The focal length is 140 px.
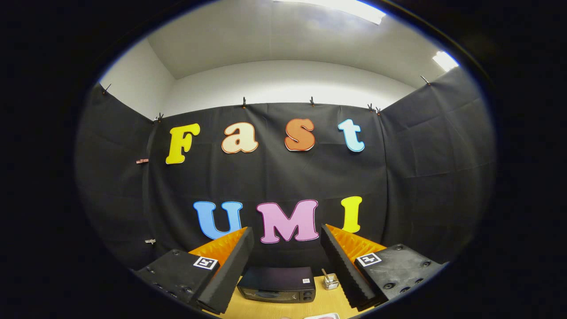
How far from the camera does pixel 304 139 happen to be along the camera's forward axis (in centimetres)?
84.8

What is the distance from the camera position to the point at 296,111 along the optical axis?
886 mm

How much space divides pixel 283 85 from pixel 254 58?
2.231ft

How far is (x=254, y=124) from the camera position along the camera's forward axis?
843 mm

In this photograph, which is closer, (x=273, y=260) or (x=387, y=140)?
(x=273, y=260)

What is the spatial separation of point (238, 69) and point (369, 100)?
135.2cm

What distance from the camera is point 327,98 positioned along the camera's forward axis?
1022mm

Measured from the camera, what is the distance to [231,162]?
78.4cm

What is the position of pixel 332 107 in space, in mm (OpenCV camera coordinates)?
(321, -442, 922)

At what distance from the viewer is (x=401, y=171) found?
741 mm

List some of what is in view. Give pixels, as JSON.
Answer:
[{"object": "small glass jar", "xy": [330, 281]}, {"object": "toaster oven", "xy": [277, 284]}]

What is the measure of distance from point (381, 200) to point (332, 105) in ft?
2.811

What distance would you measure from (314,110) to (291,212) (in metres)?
0.747

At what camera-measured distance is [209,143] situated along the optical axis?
79.0 cm

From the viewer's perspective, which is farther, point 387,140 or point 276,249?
point 387,140

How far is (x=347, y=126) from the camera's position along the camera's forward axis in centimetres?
89.2

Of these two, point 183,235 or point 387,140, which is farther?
point 387,140

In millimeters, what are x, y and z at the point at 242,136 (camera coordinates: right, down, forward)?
(-272, -176, 821)
